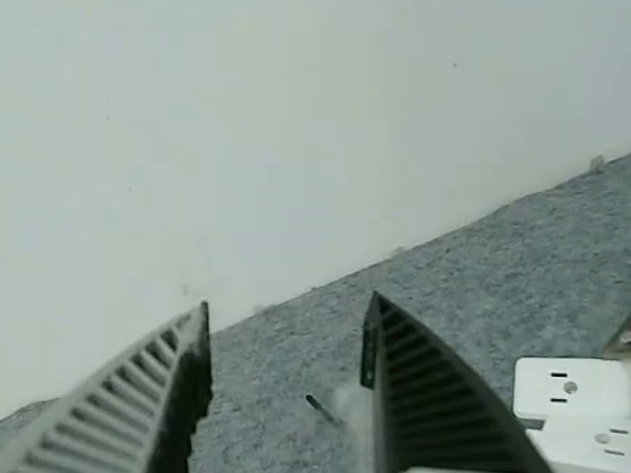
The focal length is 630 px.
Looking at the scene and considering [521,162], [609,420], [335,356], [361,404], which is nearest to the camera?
[609,420]

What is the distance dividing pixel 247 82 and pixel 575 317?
25.2 centimetres

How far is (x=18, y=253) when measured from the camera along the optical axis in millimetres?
412

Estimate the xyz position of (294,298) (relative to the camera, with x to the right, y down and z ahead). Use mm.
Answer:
(-16, 47, 482)

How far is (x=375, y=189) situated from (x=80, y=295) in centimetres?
22.8

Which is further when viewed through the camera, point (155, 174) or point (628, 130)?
point (628, 130)

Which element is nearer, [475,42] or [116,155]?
[116,155]

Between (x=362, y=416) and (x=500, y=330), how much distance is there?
0.098 metres

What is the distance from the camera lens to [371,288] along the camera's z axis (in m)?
0.462

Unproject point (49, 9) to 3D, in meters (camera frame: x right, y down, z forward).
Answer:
(-0.165, -0.141, 0.376)

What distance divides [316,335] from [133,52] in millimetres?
223

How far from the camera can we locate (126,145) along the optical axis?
0.414 metres

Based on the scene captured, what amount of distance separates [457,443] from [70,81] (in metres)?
0.372

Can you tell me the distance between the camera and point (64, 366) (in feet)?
1.449

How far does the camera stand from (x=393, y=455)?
0.089 meters

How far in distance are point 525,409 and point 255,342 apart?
0.657 ft

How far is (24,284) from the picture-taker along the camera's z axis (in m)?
0.418

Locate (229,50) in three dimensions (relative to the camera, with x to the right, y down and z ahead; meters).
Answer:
(-0.058, -0.126, 0.417)

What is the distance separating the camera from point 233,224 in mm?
452

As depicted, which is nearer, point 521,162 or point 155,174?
point 155,174

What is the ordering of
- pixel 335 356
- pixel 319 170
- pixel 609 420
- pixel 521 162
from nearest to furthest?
1. pixel 609 420
2. pixel 335 356
3. pixel 319 170
4. pixel 521 162

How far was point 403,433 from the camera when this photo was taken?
93 mm

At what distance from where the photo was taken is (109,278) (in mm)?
435
